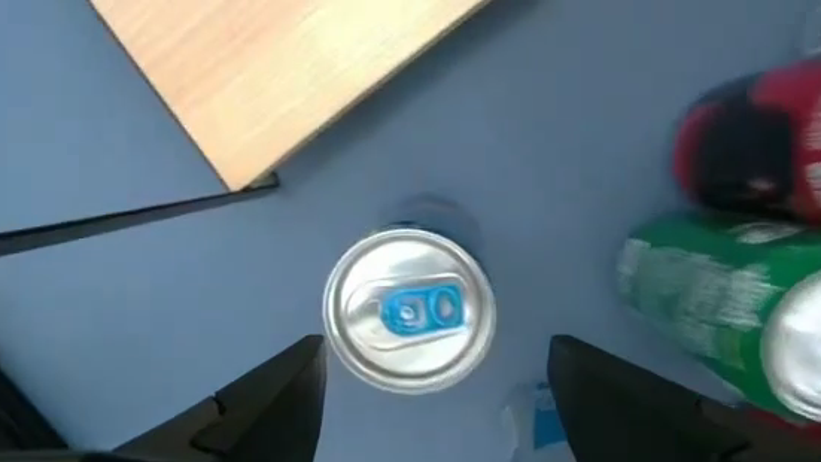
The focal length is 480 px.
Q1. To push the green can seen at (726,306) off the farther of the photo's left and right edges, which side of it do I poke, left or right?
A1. Right.

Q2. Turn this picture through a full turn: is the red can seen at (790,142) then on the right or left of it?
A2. Right.

